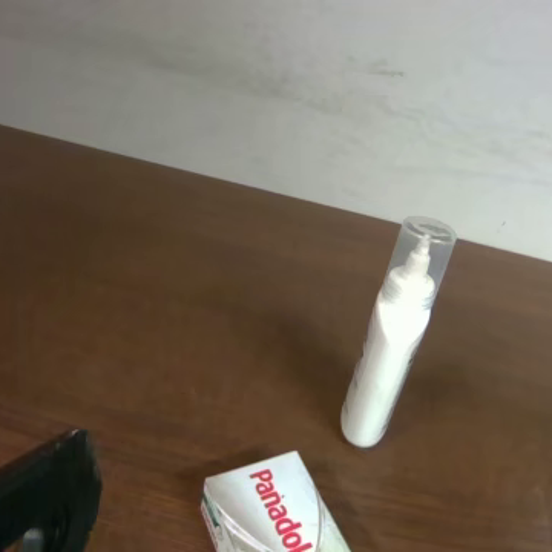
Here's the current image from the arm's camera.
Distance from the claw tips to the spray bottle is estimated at 176 mm.
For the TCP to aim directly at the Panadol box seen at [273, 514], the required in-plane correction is 32 mm to the left and 127 mm down.
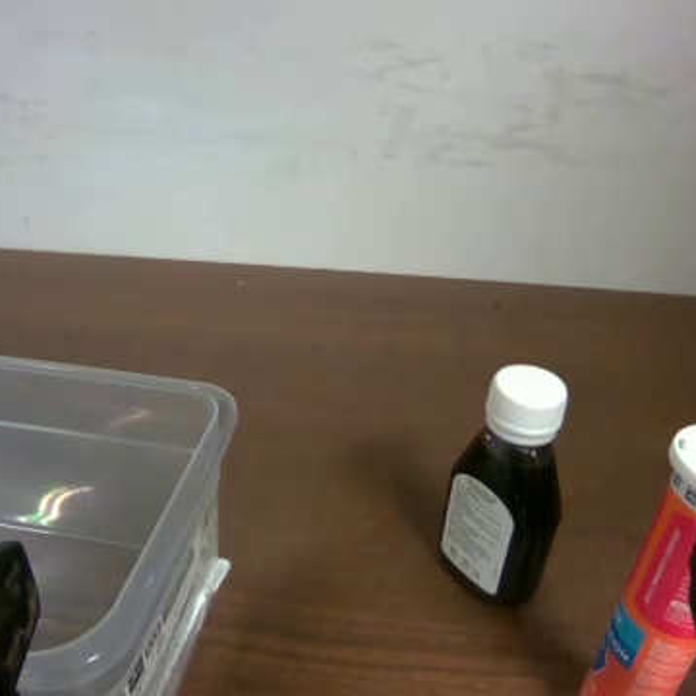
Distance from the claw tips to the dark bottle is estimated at 182 mm.
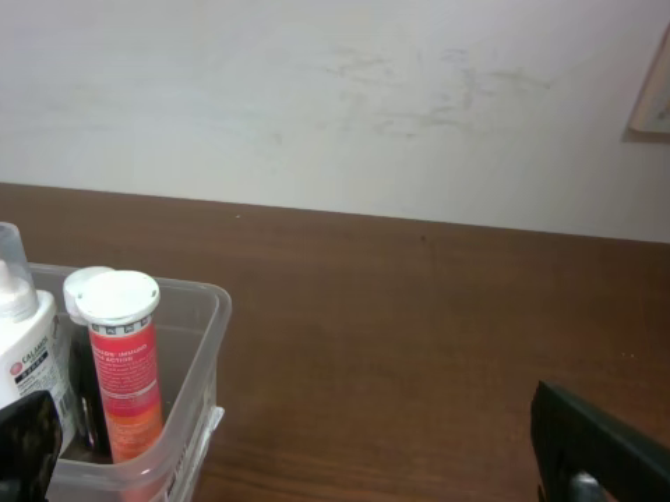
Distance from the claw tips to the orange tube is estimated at 124 mm.
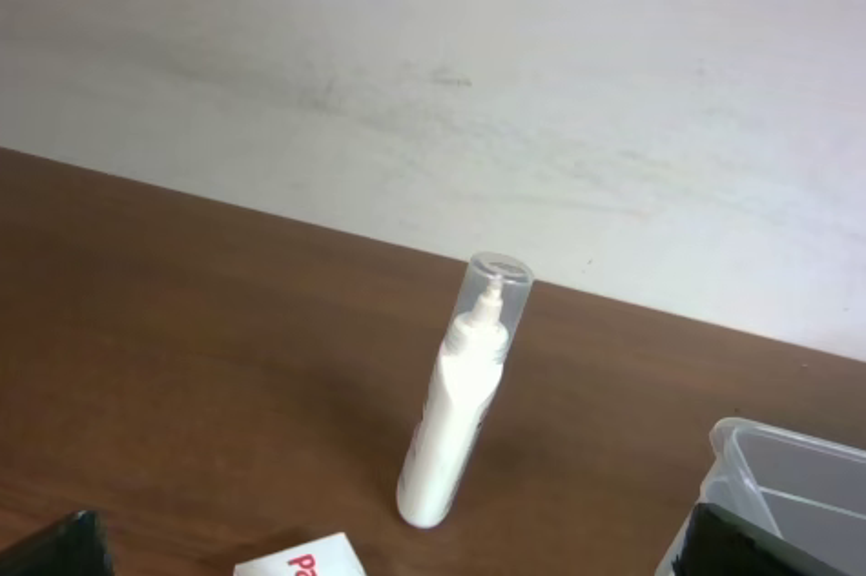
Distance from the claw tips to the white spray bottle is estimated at 178 mm.
